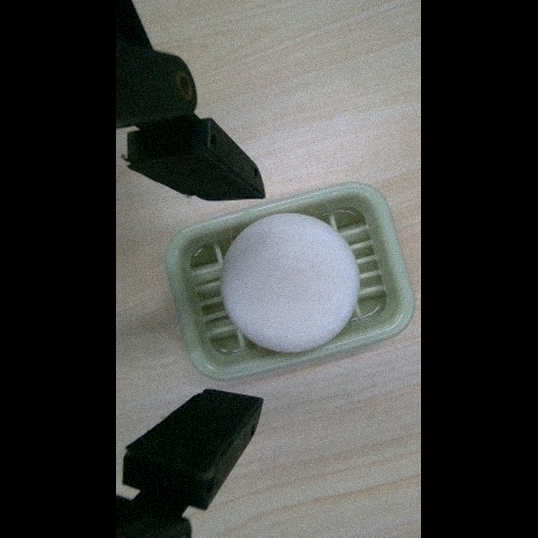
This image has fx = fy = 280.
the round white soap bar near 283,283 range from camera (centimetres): 12.3
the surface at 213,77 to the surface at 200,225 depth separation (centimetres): 3.6
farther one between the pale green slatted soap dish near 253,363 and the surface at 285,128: surface at 285,128
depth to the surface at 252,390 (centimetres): 17.6
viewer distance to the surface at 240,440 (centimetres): 7.7
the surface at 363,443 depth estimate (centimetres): 17.2
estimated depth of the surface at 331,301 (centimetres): 12.2
